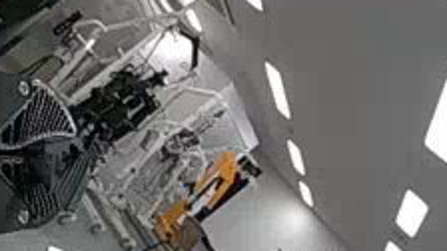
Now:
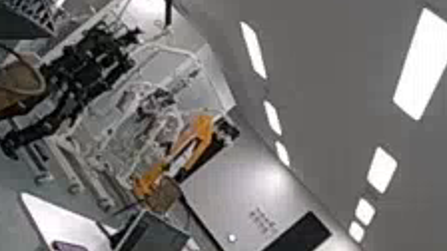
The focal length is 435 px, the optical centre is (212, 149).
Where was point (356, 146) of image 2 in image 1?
[383, 188]
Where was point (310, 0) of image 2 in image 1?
[336, 43]
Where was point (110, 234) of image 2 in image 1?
out of view
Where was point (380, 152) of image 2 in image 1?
[409, 195]
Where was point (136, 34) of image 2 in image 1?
[163, 76]
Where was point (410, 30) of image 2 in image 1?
[442, 73]
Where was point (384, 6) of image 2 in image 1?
[414, 49]
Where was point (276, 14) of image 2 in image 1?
[301, 56]
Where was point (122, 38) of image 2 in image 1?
[149, 80]
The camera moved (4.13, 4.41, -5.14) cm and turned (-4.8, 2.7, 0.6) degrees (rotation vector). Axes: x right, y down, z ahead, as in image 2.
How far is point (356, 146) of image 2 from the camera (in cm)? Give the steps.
Same point in image 1: (383, 188)
Lens distortion: small
With the camera's turn undone = (383, 188) rotated by (4.8, -2.7, -0.6) degrees = (359, 149)
Disparity in x = 359 − 356 = 3 px, too small to triangulate
Estimated depth ≈ 530.3 cm
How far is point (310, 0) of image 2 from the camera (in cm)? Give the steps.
Same point in image 1: (336, 43)
Lens distortion: small
With the camera's turn undone = (336, 43) rotated by (4.8, -2.7, -0.6) degrees = (316, 4)
Disparity in x = 316 − 310 = 6 px, too small to triangulate
Estimated depth ≈ 380.8 cm
